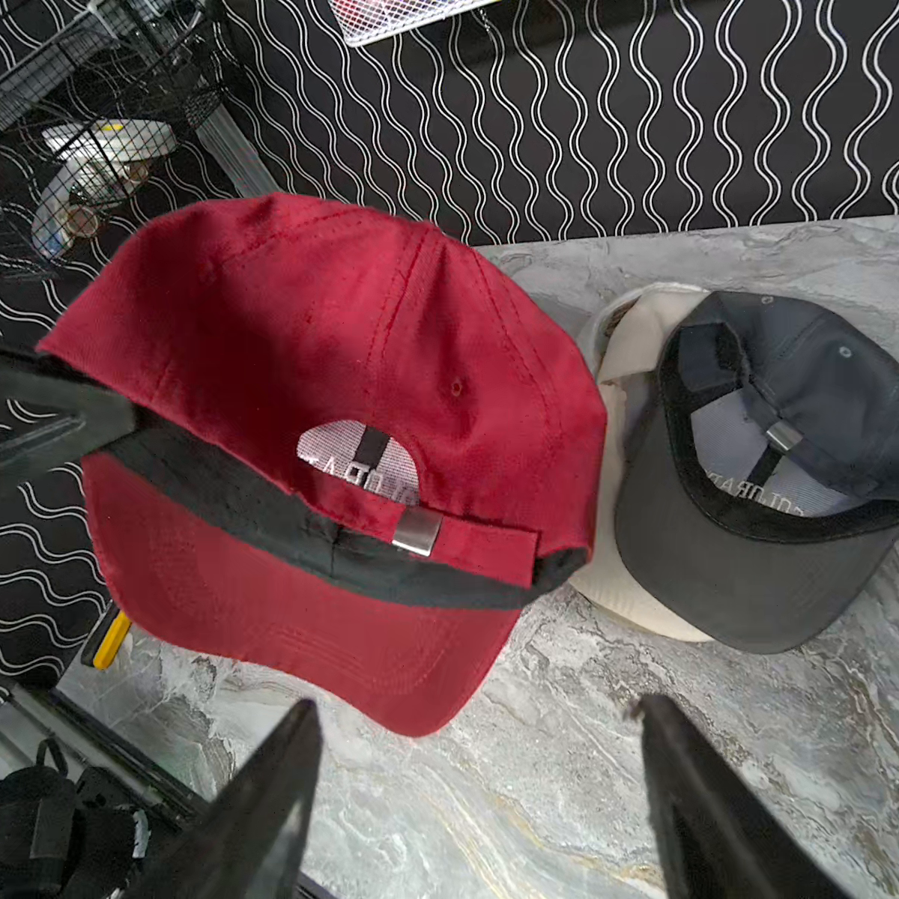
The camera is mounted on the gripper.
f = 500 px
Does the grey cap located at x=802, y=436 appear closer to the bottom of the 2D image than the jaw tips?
No
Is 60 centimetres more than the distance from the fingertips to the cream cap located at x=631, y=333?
Yes
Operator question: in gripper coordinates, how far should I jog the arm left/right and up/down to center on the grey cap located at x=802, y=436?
24.2 centimetres right; 8.3 centimetres down
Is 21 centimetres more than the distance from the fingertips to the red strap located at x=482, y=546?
Yes
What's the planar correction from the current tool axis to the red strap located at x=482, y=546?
0.3 centimetres left; 4.6 centimetres down
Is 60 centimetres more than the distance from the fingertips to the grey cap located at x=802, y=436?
Yes
